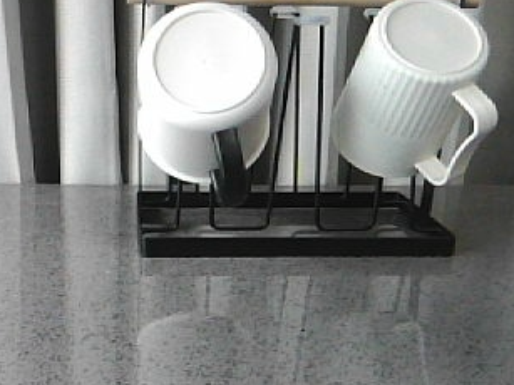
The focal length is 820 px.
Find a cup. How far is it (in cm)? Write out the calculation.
Position in the image: (407, 91)
Opposite edges: (354, 64), (495, 125)
Apparent size = √((495 − 354)² + (125 − 64)²) = 154 px
Real size ≈ 10.1 cm
Distance = focal length × real size / apparent size = 820 × 10.1 / 154 = 53.8 cm
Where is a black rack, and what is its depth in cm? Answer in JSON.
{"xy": [349, 220], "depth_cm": 64.9}
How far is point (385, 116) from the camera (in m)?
0.541
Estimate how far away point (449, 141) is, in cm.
55.3
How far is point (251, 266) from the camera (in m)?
0.559
